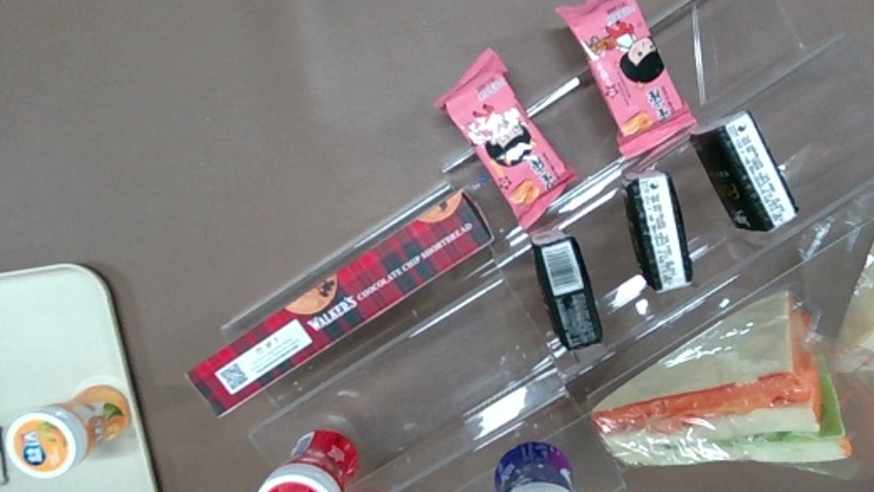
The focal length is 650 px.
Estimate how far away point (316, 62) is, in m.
0.533
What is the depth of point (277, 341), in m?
0.459
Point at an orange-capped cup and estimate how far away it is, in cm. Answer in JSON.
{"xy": [51, 439], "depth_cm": 50.0}
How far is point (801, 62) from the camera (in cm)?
52.4
